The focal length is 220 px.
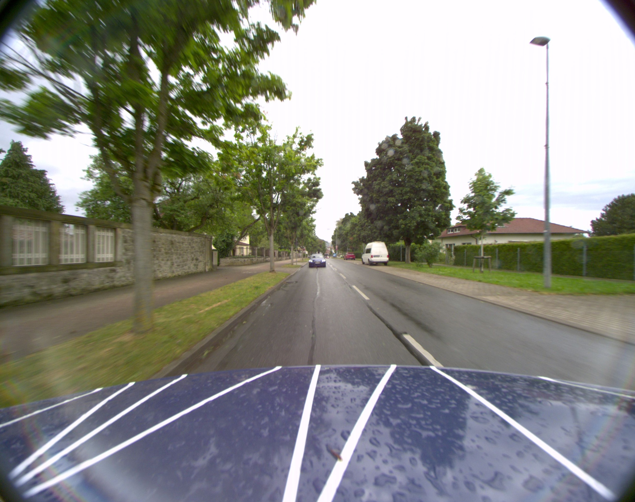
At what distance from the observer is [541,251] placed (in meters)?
13.6

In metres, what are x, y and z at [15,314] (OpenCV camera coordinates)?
(-7.18, 1.45, 5.29)

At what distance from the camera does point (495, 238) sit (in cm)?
2935

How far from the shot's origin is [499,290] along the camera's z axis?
836 cm

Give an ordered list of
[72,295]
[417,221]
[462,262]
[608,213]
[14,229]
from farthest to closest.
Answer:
[608,213]
[462,262]
[417,221]
[72,295]
[14,229]

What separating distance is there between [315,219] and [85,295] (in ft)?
123

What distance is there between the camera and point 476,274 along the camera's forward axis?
1296 cm

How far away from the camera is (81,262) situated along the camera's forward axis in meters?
7.03

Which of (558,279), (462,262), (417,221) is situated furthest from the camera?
(462,262)

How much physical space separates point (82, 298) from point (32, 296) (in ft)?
4.02

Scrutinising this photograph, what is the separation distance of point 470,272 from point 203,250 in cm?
1697

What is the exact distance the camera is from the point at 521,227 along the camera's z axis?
29.4 meters

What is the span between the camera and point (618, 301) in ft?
21.0

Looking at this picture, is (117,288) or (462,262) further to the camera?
(462,262)

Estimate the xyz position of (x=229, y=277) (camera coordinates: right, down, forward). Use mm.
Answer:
(-5044, 1383, 12652)

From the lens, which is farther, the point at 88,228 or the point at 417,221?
the point at 417,221

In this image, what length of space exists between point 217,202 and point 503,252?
21.2 metres

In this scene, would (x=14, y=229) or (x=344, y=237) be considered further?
(x=344, y=237)

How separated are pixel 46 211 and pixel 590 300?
2181 inches

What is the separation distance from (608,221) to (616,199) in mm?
4193

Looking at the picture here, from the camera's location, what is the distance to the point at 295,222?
23.7m

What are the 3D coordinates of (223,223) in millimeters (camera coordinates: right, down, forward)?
(-7295, -2266, 17086)

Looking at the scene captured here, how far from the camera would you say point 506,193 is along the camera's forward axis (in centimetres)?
1148
